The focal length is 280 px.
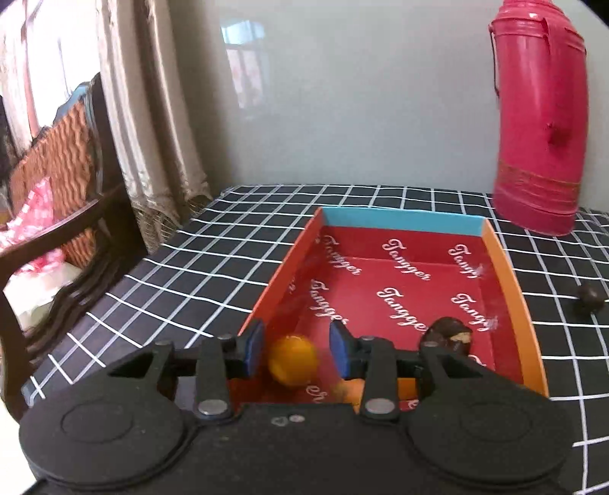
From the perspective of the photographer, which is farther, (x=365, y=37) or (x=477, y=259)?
(x=365, y=37)

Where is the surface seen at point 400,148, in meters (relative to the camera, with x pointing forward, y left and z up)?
(0.452, -0.178, 0.194)

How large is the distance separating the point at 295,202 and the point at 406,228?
9.19 inches

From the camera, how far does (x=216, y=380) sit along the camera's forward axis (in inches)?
2.82

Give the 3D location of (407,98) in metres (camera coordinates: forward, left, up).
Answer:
(0.398, -0.182, 0.271)

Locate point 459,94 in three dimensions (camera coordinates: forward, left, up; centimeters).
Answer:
(35.5, -26.5, 27.1)

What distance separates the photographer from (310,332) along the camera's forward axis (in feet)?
0.743

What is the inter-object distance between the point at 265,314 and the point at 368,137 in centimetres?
40.4

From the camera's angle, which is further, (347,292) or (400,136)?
(400,136)

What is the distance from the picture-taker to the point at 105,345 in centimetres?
24.0

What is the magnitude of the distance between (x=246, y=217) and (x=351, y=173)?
0.217 metres

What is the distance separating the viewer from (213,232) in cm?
41.7

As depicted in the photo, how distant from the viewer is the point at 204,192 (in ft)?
1.974

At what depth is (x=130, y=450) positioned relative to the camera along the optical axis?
4.0cm

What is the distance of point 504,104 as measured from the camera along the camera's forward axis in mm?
268

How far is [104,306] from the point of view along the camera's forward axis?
29.7 centimetres

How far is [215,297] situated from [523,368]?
27.5 cm

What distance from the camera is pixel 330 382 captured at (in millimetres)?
184

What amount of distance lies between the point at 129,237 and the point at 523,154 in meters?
0.824

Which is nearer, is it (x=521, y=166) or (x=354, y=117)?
(x=521, y=166)

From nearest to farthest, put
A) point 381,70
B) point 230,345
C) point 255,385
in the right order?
1. point 230,345
2. point 255,385
3. point 381,70

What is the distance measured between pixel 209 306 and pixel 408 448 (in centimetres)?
25.7

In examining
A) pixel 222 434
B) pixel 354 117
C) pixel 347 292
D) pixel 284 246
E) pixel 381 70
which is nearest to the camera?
pixel 222 434
